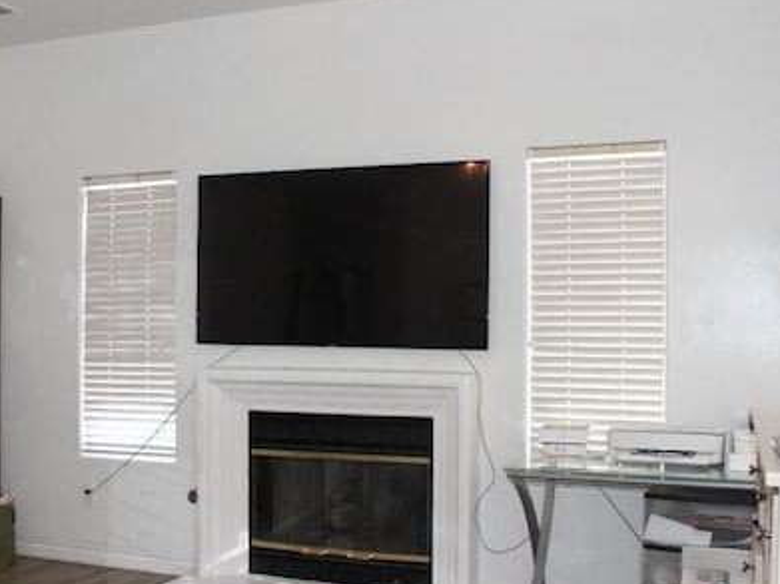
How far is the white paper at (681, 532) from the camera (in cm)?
409.8
